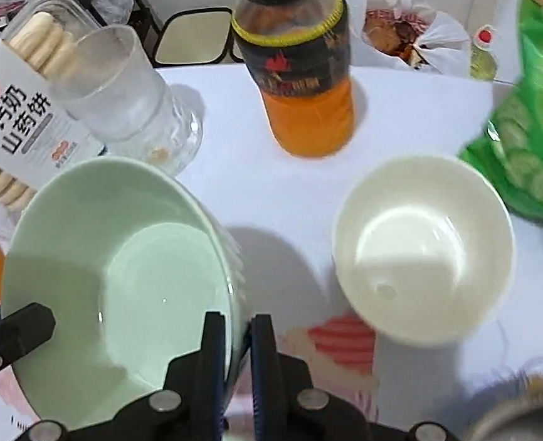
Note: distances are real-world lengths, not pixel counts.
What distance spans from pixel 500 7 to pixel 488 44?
239 millimetres

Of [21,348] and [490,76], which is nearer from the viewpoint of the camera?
[21,348]

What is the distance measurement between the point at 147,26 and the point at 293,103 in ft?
3.04

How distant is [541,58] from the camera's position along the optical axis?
167 mm

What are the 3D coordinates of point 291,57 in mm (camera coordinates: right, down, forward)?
(11, -81, 179)

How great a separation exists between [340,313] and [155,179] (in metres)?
0.17

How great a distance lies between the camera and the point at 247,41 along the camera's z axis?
181 mm

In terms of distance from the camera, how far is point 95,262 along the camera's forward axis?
0.17 meters

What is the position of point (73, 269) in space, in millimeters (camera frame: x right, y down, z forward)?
(-93, 23, 164)

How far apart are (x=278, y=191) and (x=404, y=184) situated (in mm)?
96

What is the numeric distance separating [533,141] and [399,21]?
0.84m

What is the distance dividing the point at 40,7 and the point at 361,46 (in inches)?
26.55

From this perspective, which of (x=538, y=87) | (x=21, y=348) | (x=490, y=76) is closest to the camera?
(x=21, y=348)

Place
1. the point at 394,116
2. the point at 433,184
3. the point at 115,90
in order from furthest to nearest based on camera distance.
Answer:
the point at 394,116 > the point at 433,184 > the point at 115,90

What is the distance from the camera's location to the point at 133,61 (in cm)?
21.5

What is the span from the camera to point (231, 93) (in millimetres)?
325

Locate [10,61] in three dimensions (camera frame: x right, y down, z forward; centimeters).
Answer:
(-19.4, -12.3, 22.6)

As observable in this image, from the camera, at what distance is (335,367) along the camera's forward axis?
0.814 ft

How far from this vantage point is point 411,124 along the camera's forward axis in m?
0.29

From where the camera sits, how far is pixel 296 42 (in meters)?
0.17

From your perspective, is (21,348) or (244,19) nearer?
(21,348)

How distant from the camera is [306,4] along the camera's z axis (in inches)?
6.37

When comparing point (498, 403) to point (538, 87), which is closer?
point (538, 87)
